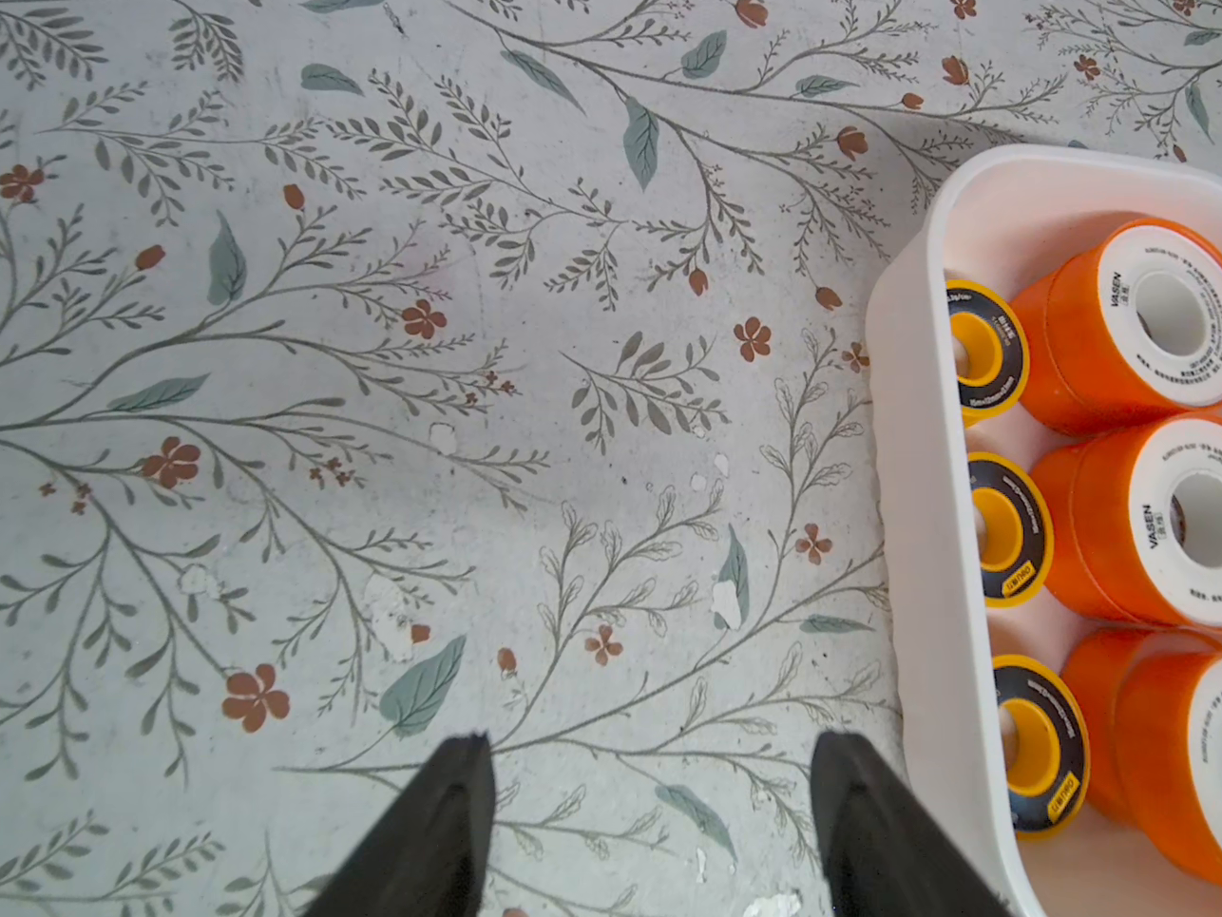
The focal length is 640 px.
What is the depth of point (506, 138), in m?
0.253
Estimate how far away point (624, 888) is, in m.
0.204
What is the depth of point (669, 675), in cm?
22.1
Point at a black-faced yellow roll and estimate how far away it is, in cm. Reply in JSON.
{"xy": [989, 335], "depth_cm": 26.0}
